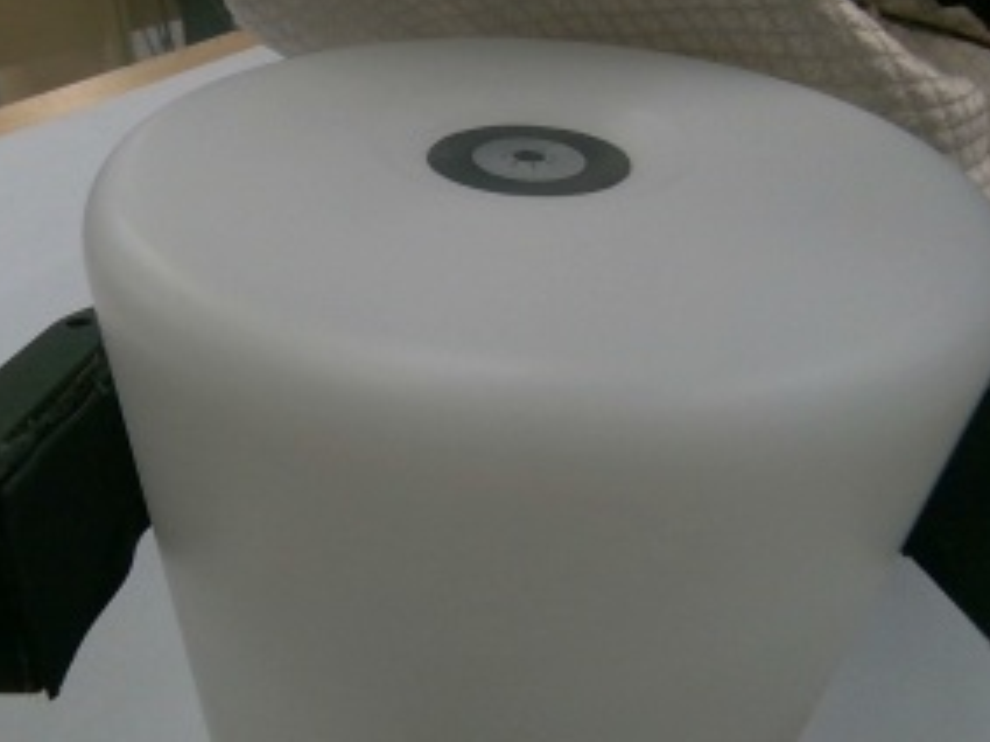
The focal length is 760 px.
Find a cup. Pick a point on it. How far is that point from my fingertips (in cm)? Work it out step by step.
Where the fingertips would meet: at (487, 336), depth ~ 11.2 cm
Cup: at (554, 411), depth ~ 4.3 cm
Ahead = object depth - fingertip depth = 4.3 - 11.2 = -6.9 cm
Right of the fingertips ~ -0.2 cm
Down from the fingertips ~ 0.3 cm
Straight-line distance = sqrt(ahead**2 + right**2 + down**2) = sqrt((-6.9)**2 + (-0.2)**2 + 0.3**2) = 6.9 cm
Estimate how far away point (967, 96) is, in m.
0.100
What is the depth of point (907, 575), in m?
0.182
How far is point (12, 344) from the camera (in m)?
0.247
